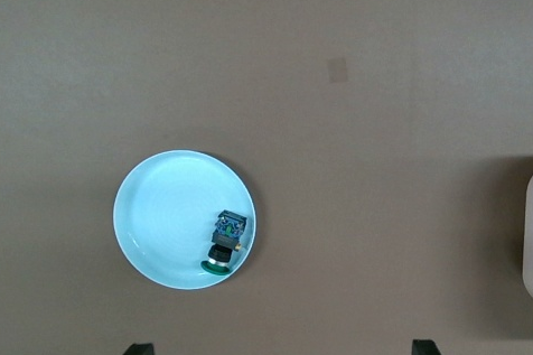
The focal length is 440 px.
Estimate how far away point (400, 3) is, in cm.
52.8
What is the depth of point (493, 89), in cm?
54.3
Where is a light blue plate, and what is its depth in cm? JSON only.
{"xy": [174, 194], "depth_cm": 56.7}
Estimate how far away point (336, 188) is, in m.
0.565
